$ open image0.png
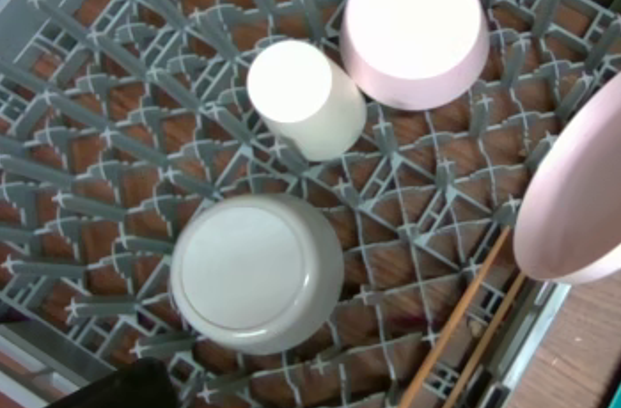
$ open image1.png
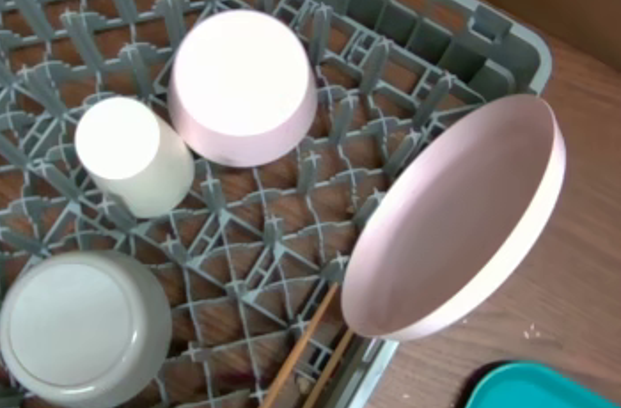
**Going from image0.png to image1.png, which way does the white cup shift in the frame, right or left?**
left

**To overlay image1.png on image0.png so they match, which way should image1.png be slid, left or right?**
right

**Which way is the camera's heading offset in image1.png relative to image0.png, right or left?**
right

